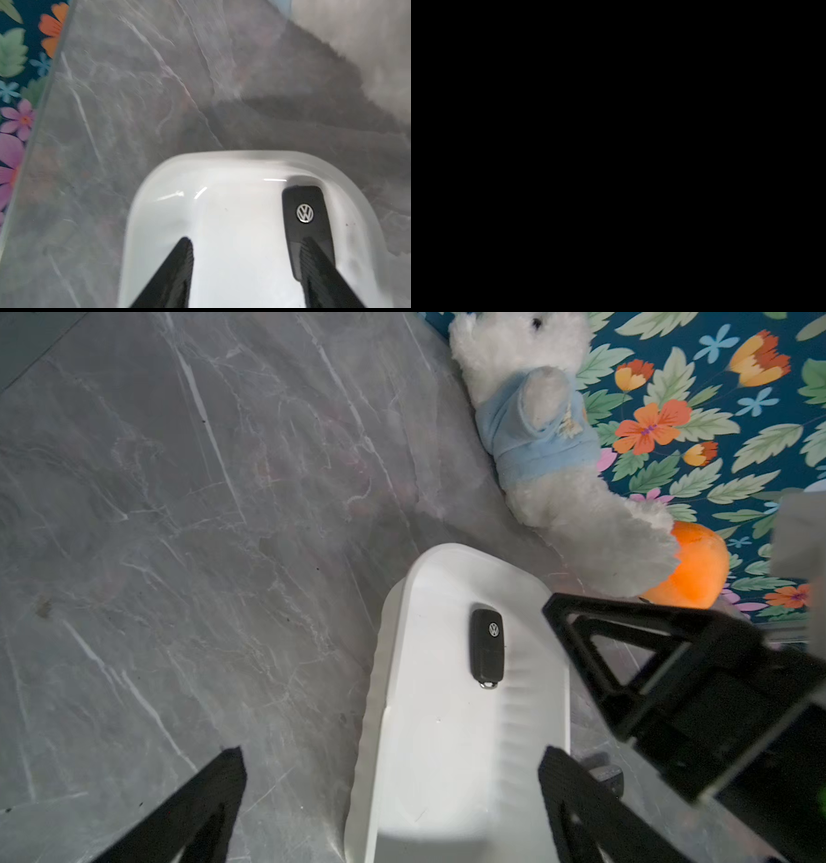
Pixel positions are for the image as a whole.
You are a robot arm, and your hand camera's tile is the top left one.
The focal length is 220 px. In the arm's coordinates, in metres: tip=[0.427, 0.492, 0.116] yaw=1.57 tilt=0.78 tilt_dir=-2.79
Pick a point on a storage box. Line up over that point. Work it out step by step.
Storage box: at (222, 204)
Where the gripper would land: (276, 220)
Error right in the picture ≈ -0.044 m
Error up in the picture ≈ 0.011 m
Picture right, in the arm's axes = (cos(yaw), sin(yaw)) = (cos(1.57), sin(1.57)) = (0.001, 1.000)
Picture up, in the arm's axes = (-sin(yaw), cos(yaw)) = (-1.000, 0.001)
Move = error right * picture right + error up * picture up = -0.044 * (0.001, 1.000) + 0.011 * (-1.000, 0.001) = (-0.011, -0.044) m
Goal = tip + move = (0.427, 0.492) + (-0.011, -0.044) = (0.416, 0.448) m
Distance to move = sqrt((-0.011)^2 + (-0.044)^2) = 0.045 m
Lined up already (within 0.02 m)? 0.045 >= 0.02, so no
